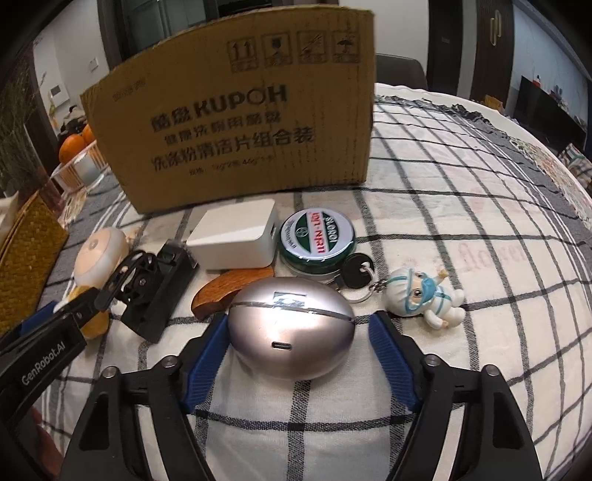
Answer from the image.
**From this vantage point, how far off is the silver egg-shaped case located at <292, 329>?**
It's about 9.3 centimeters away.

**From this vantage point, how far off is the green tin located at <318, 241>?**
It's about 13.5 centimeters away.

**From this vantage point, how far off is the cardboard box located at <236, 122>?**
It's about 13.4 centimeters away.

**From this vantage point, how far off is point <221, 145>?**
It's about 14.8 centimeters away.

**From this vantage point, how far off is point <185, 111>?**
It's about 12.0 centimeters away.

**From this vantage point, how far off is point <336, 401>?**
It's about 9.6 centimeters away.

